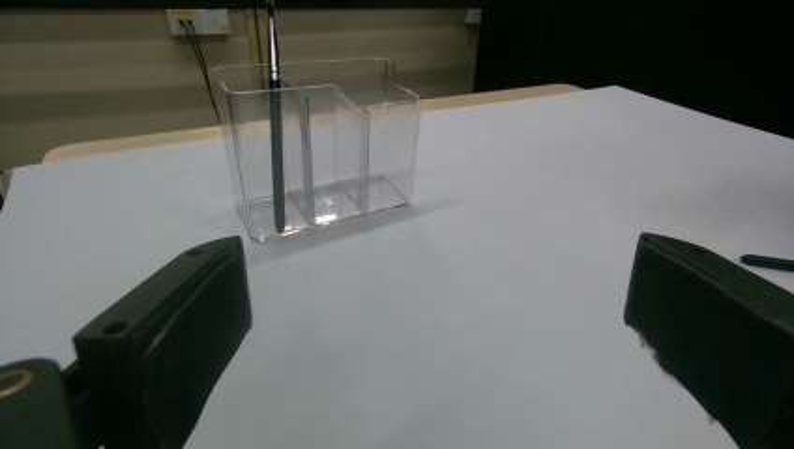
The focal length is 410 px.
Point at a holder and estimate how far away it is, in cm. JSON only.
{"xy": [349, 111], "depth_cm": 25.6}
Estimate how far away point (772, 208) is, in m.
0.359
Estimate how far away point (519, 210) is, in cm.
33.1
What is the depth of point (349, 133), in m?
0.264
